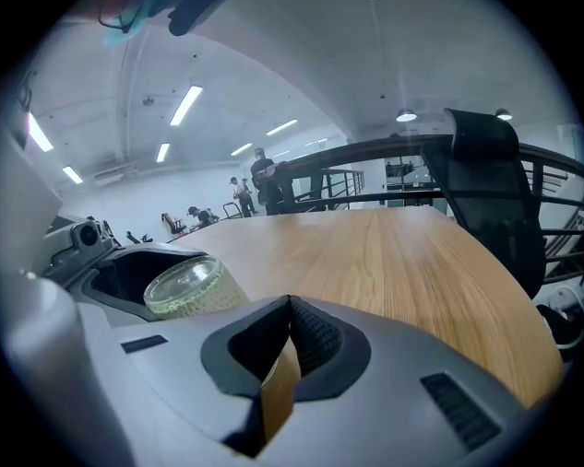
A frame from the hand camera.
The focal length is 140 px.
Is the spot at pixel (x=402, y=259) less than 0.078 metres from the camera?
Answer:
No
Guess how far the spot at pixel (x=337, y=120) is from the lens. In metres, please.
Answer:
~2.51 metres
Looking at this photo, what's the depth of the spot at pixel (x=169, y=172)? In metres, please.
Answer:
~3.92 metres
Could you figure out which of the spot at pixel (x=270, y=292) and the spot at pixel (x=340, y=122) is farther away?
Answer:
The spot at pixel (x=340, y=122)
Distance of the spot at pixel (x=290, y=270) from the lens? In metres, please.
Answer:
~0.25 metres
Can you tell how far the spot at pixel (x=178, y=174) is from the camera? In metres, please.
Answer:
~4.19 metres
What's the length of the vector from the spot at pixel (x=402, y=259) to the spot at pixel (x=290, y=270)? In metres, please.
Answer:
~0.20 metres
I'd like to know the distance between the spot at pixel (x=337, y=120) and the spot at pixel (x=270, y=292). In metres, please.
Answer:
~3.67 metres
